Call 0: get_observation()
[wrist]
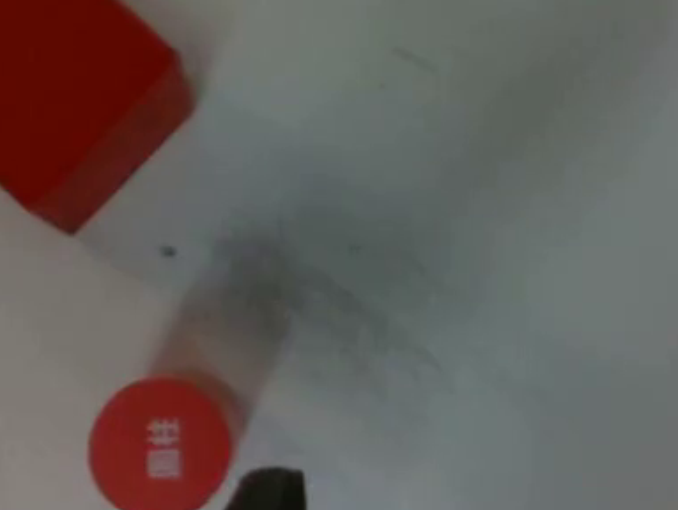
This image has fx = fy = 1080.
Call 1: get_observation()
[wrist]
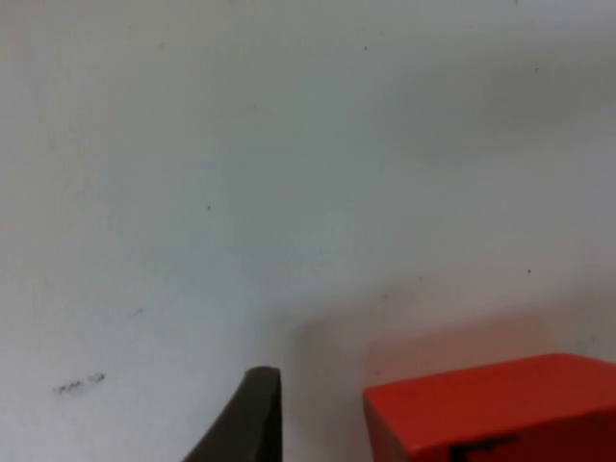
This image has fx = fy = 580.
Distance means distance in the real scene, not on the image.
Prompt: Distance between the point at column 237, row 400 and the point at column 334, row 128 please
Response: 7.3 centimetres

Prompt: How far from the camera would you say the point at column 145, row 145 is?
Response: 14.0 centimetres

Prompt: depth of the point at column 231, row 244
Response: 14.0 centimetres

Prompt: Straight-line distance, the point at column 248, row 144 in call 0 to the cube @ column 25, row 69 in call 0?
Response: 7.0 centimetres

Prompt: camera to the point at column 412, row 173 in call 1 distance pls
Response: 14.4 centimetres

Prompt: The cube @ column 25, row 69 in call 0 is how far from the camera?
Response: 22.9 centimetres

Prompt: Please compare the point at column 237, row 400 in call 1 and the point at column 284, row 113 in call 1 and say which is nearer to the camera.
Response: the point at column 237, row 400 in call 1

